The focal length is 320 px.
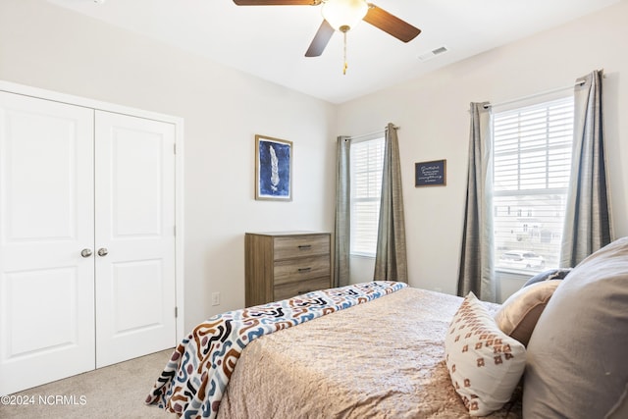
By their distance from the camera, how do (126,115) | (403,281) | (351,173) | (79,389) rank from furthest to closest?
(351,173) → (403,281) → (126,115) → (79,389)

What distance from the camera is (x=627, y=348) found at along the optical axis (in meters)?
0.70

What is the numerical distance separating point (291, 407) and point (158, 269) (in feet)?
7.03

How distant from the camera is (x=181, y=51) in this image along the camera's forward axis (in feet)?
9.45

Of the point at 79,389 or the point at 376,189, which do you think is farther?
the point at 376,189

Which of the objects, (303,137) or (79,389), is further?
(303,137)

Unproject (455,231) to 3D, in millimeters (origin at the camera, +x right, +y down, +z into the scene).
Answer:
(1383, 211, 3105)

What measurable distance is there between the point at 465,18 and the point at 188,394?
2.96 metres

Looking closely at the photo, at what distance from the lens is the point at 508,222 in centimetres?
278

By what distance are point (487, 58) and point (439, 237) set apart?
172 centimetres

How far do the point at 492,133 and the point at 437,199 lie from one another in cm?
78

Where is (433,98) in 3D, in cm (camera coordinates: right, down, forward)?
(123, -114, 327)

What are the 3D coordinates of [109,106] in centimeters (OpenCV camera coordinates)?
(-159, -80, 248)

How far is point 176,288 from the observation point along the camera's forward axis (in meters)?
2.86

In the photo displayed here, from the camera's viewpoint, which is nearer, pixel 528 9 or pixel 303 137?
pixel 528 9

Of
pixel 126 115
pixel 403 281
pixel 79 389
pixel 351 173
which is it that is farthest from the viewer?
pixel 351 173

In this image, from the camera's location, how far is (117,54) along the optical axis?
2.54 meters

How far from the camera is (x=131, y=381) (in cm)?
225

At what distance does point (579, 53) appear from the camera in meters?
2.41

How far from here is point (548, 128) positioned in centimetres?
257

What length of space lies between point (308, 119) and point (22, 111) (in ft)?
8.69

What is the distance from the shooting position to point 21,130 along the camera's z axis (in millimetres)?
2127

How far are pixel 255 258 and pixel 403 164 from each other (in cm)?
190
